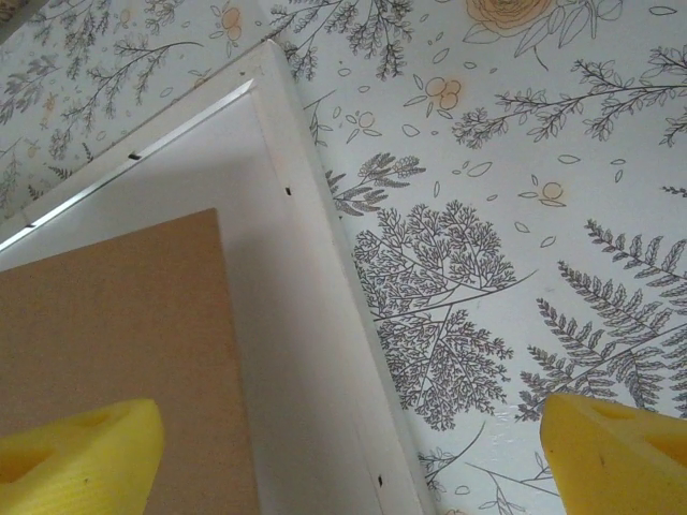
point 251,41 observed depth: 24.1 centimetres
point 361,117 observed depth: 21.3 centimetres
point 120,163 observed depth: 28.4 centimetres
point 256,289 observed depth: 24.1 centimetres
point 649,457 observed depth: 6.3 centimetres
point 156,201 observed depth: 27.3 centimetres
